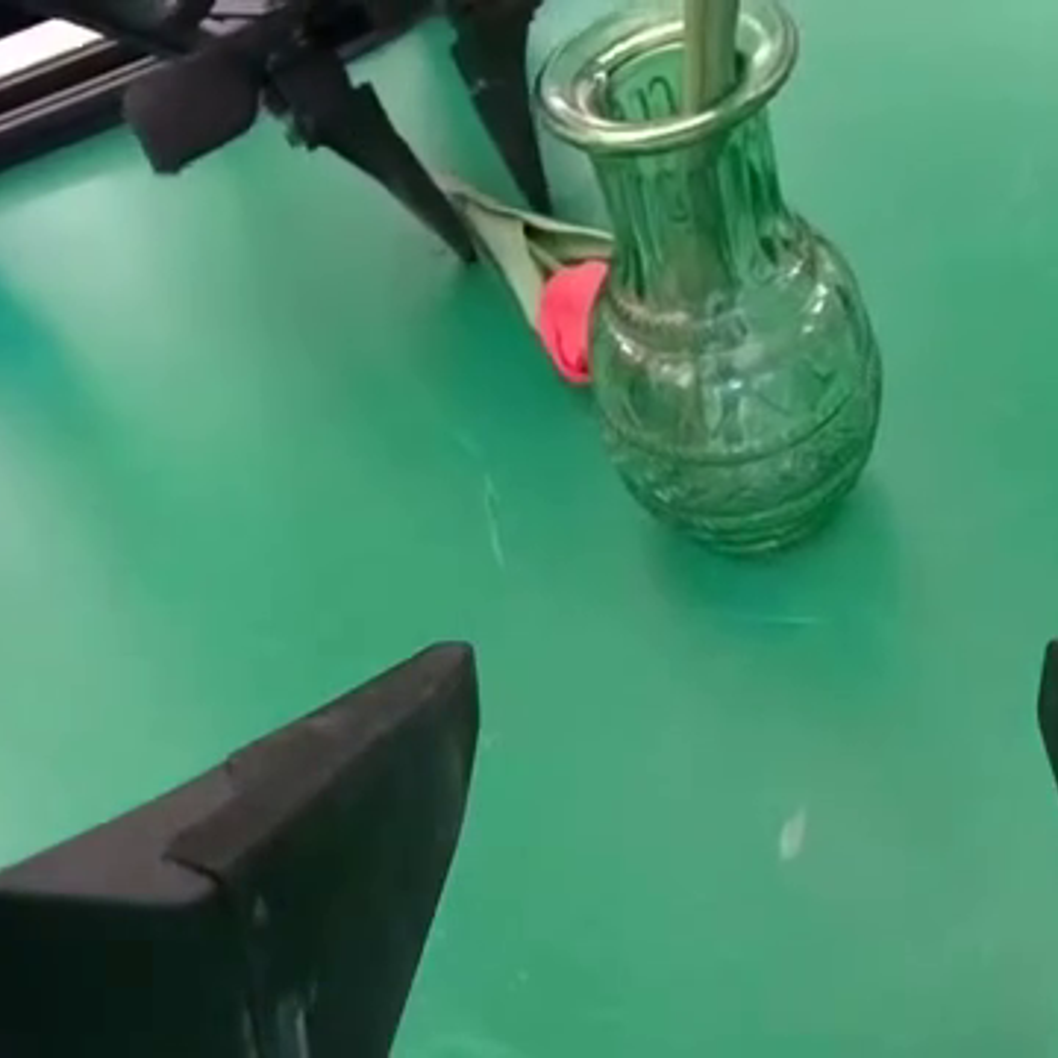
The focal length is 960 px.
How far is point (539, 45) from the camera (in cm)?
46.8
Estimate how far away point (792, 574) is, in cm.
26.1
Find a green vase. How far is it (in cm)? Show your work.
Position in the image: (733, 333)
Edges: (598, 305), (832, 247)
Span in pixels = √((832 - 598)² + (305 - 247)²) = 241 px
Real span ≈ 5.5 cm
Distance = focal length × real span / span in pixels = 960 × 5.5 / 241 = 21.9 cm
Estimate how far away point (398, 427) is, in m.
0.331
